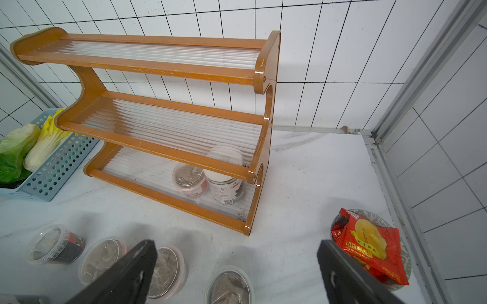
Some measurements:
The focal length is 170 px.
Compared with the fingertips, the red snack bag at pixel <371, 243> sits off to the side by 0.223 m right.
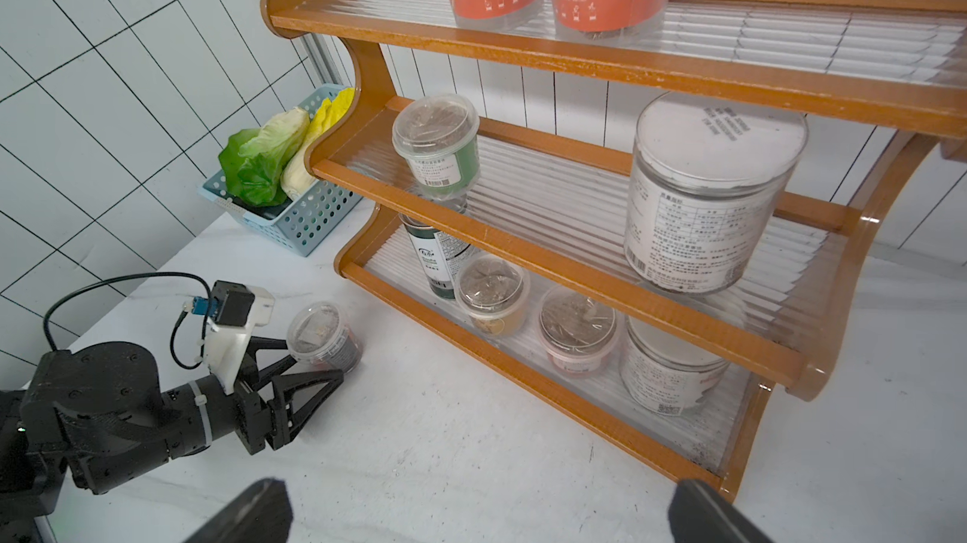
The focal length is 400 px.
Compared with the fingertips, the large jar at pixel <716, 150> sits off to the side by 0.126 m right.
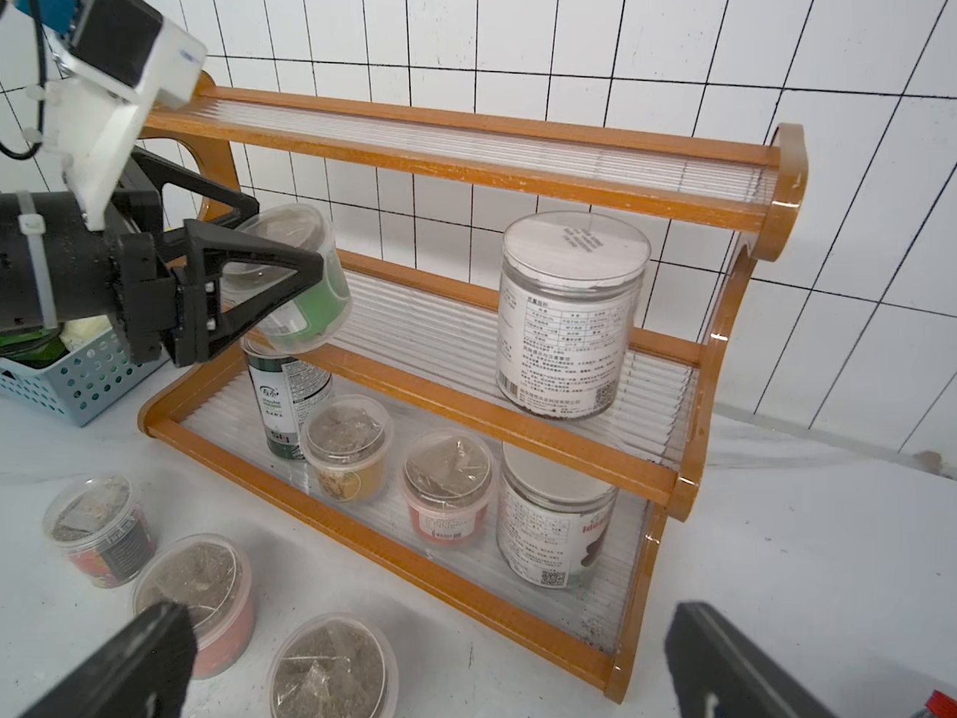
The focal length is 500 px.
Compared with the fingertips, the pink-based cup at pixel <199, 574> sits off to the side by 0.165 m left.
